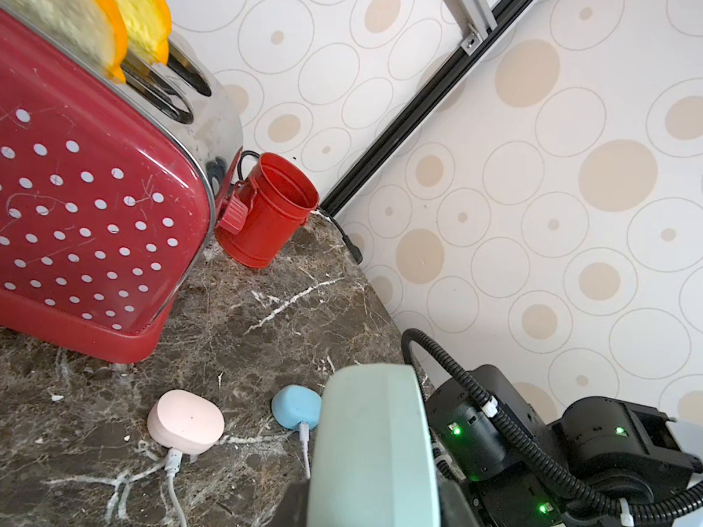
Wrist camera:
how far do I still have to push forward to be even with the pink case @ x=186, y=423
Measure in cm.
17.5 cm
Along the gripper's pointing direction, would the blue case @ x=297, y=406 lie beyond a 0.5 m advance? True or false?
False
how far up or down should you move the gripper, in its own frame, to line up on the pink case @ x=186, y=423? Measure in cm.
15.3 cm down
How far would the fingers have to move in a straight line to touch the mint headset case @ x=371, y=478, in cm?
2.3 cm
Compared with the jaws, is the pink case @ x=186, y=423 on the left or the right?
Left
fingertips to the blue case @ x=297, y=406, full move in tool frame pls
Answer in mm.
76 mm left / 210 mm down / 253 mm forward
